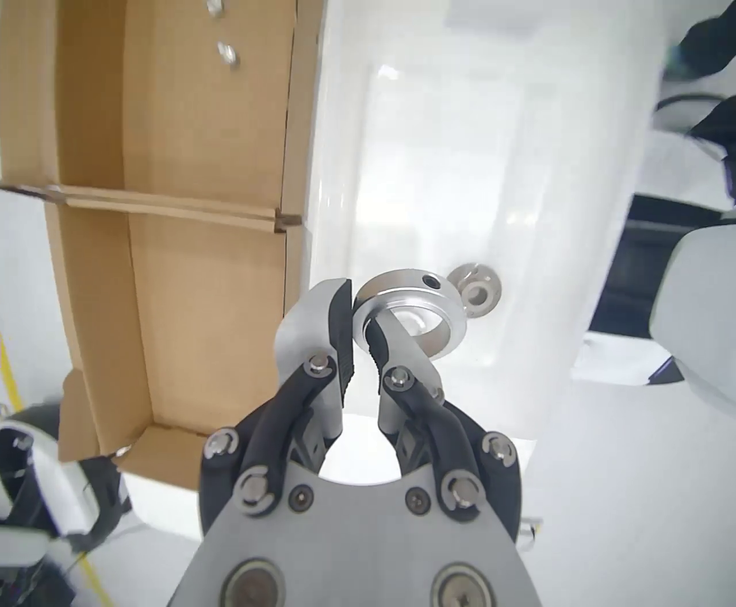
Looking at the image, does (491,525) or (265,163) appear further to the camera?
(265,163)

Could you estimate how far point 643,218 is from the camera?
564 millimetres

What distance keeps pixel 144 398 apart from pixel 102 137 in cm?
31.2

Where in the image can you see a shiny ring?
[403, 285]

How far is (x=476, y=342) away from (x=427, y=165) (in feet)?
0.614

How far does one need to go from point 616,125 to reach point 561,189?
0.072 m

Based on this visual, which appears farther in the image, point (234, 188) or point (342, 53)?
point (234, 188)

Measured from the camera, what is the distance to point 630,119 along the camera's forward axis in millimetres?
221

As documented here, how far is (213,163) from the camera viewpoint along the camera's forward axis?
269 mm

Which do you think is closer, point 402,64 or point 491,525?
point 491,525

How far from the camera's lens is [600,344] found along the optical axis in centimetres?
60.4

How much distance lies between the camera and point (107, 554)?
1.709m

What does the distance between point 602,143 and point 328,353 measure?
1.037ft

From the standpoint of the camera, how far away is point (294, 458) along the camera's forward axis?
0.072 meters

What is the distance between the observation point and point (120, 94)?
0.255m

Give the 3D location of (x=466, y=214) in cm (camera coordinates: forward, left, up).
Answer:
(26.0, -10.3, 8.9)

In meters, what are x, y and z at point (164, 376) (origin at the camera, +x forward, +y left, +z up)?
(0.352, 0.255, -0.091)

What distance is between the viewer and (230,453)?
0.069m
